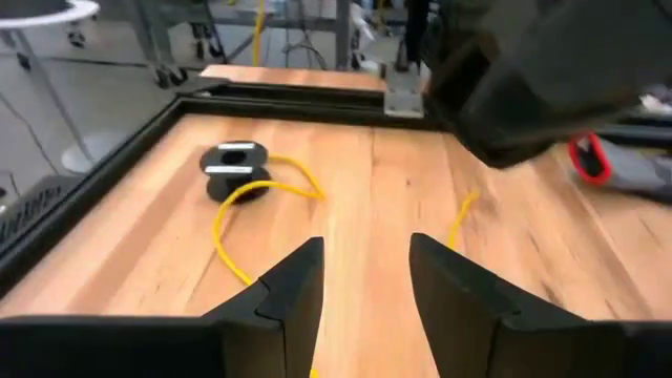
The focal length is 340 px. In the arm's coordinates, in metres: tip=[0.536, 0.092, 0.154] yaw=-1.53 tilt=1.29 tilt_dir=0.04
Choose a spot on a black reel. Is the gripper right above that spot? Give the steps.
Black reel: at (236, 172)
Spot straight below the gripper: below the picture
Gap right in the picture ≈ -0.107 m
Gap up in the picture ≈ 0.195 m
Picture right, in the arm's axes = (cos(yaw), sin(yaw)) = (cos(-1.53), sin(-1.53)) = (0.041, -0.999)
Picture up, in the arm's axes = (-sin(yaw), cos(yaw)) = (0.999, 0.041)
Move = gap right × picture right + gap up × picture up = -0.107 × (0.041, -0.999) + 0.195 × (0.999, 0.041) = (0.190, 0.115) m
New position = tip + move = (0.536, 0.092) + (0.190, 0.115) = (0.726, 0.207) m
Distance to move = √(0.190² + 0.115²) = 0.222 m
Lined up (within 0.02 m)? 0.222 ≥ 0.02, so no
